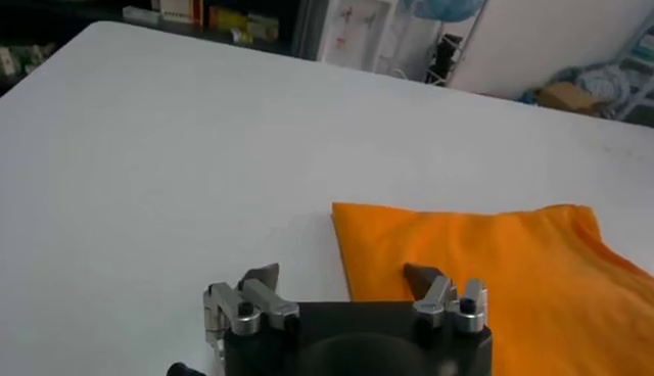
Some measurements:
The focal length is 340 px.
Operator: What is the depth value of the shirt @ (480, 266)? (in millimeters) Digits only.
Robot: 275
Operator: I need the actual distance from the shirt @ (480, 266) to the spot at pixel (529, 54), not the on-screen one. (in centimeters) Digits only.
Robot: 233.0
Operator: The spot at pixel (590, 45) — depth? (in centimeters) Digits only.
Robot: 212.5
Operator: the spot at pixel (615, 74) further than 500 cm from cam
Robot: no
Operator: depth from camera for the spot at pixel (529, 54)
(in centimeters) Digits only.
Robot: 209.3
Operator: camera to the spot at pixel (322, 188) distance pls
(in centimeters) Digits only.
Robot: 31.9
